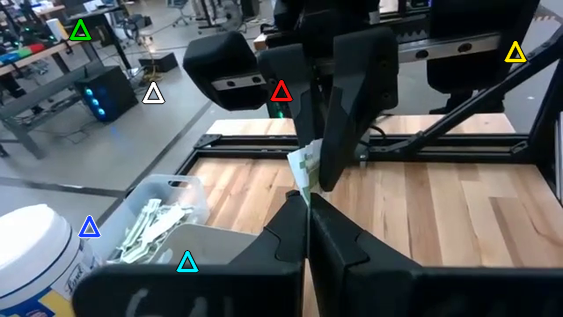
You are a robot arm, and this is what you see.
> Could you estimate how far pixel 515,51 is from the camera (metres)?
0.14 m.
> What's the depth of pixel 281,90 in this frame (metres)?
0.18 m.
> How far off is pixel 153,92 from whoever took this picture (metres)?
3.84 m.
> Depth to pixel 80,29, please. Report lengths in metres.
3.39 m.
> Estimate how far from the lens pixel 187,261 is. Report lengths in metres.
0.48 m.
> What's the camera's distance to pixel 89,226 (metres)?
1.93 m.
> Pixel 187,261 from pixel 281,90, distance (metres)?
0.40 m.
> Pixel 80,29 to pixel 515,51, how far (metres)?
4.40 m.
